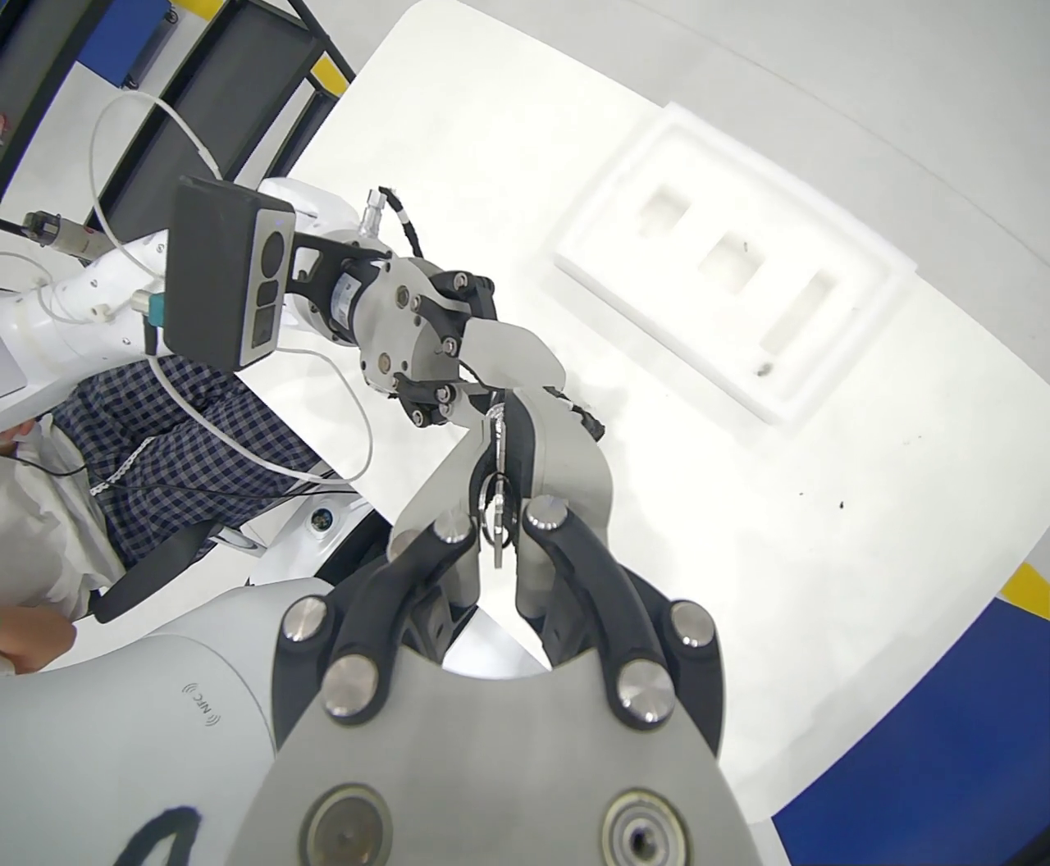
**Question:** How long is the foam tray near (731, 271) in actual size? Reply in plain English.
**Answer:** Estimated 339 mm.

**Question:** Tell me the width of the foam tray near (731, 271) in the real world. Reply in plain English.
**Answer:** roughly 222 mm

**Question:** From where this photo was taken, how far away is the foam tray near (731, 271)? Reply in plain English.
**Answer:** Around 408 mm.

